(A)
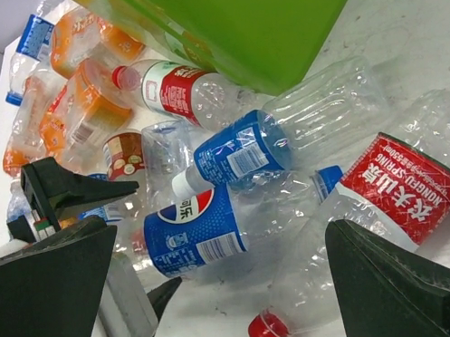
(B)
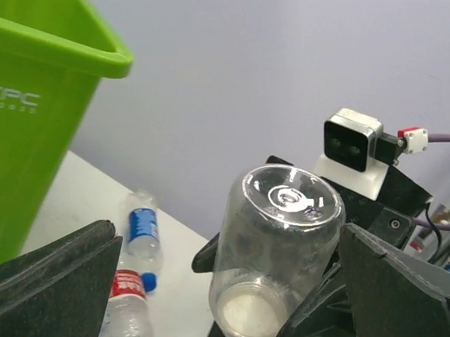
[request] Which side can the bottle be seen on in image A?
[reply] Right
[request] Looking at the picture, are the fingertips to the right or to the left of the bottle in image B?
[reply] Right
